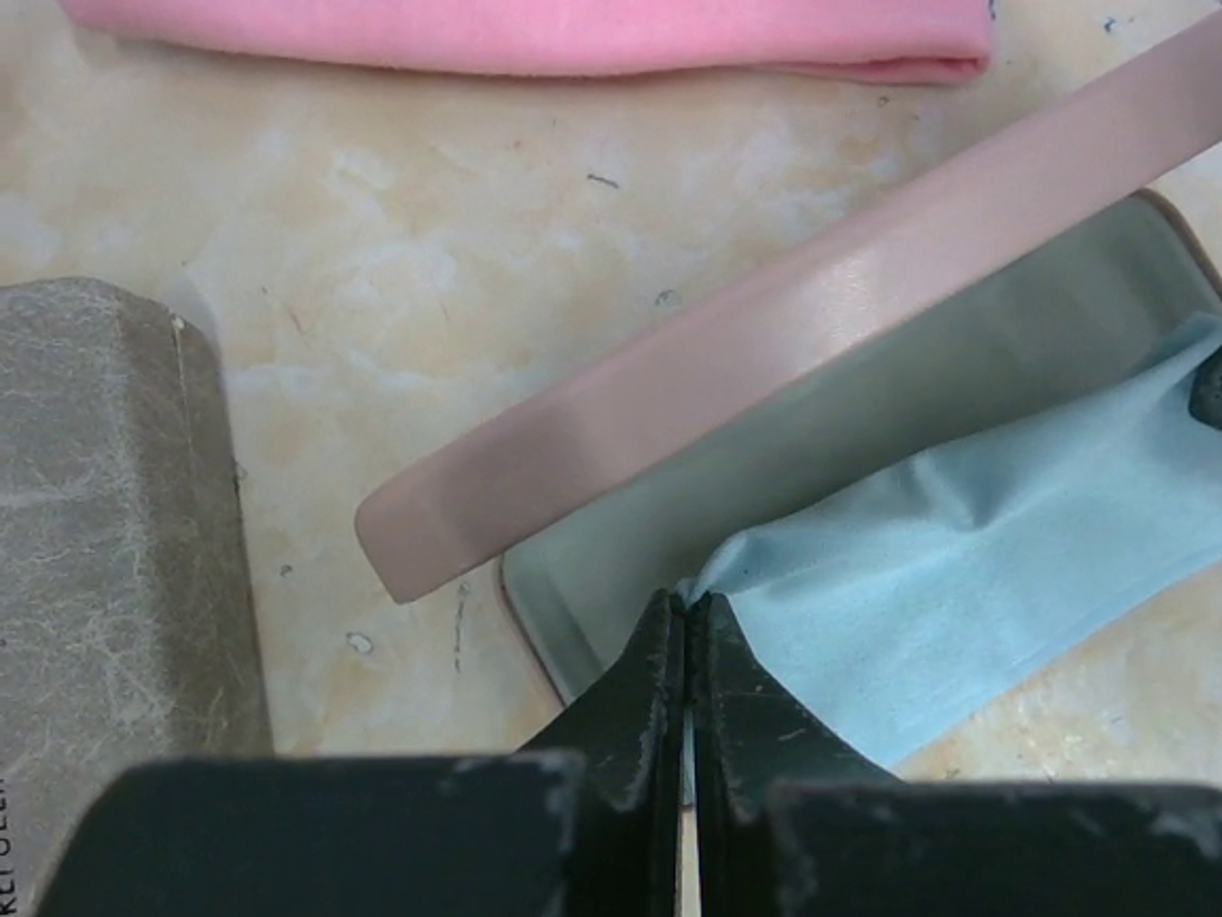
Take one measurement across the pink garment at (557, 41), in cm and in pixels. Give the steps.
True size ≈ 17.6 cm
Edges: (168, 41), (990, 41)
Size in the image = 990 - 168 = 822 px
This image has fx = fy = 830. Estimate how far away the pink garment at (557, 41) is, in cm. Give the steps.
Depth = focal length × true size / size in the image = 830 × 17.6 / 822 = 17.8 cm
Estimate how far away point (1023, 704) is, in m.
0.179
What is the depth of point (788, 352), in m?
0.100
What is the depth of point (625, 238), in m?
0.186
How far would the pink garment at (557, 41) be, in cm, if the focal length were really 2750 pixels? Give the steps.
Depth = focal length × true size / size in the image = 2750 × 17.6 / 822 = 58.9 cm
